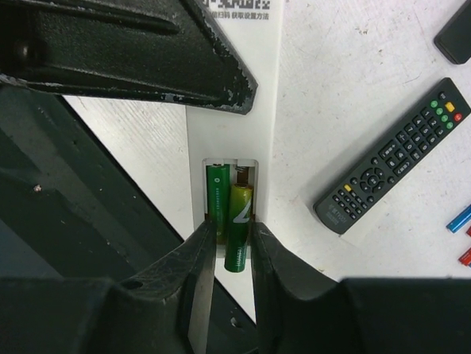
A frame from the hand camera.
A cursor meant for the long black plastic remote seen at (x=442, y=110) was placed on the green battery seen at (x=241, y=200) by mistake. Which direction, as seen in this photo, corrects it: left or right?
right
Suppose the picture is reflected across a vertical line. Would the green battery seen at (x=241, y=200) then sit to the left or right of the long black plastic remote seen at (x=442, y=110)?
right
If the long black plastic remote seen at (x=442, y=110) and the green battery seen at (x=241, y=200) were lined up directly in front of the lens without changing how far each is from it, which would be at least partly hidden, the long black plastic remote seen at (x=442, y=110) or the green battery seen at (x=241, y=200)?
the long black plastic remote
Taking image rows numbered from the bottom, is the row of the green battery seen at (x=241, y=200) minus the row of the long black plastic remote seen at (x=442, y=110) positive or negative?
negative
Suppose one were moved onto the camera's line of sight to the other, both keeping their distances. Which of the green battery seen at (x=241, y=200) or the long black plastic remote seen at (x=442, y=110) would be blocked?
the long black plastic remote
